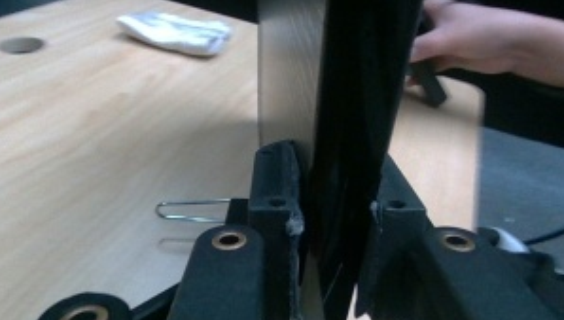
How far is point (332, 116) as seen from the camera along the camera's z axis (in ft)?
0.233

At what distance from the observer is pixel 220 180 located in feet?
1.078

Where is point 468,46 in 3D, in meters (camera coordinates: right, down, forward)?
(0.177, -0.108, 0.389)

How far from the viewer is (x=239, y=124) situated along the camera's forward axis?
1.300ft

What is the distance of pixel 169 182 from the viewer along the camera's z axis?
318 mm

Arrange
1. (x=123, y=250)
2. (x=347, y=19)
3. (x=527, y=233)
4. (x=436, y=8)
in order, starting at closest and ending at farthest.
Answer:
(x=347, y=19), (x=123, y=250), (x=436, y=8), (x=527, y=233)

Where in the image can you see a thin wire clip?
(192,211)

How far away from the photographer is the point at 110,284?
0.242m

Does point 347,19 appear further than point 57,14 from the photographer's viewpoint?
No

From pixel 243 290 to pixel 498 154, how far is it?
1590mm

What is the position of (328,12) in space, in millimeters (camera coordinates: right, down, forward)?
(7, -23, 63)

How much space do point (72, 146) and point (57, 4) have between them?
35.2 centimetres

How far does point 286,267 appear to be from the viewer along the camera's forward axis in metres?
0.081

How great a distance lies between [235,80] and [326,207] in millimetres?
403

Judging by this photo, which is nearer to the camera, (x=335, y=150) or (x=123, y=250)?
(x=335, y=150)

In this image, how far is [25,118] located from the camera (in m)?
0.360

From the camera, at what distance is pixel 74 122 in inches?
14.35

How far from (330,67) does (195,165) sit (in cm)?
28.4
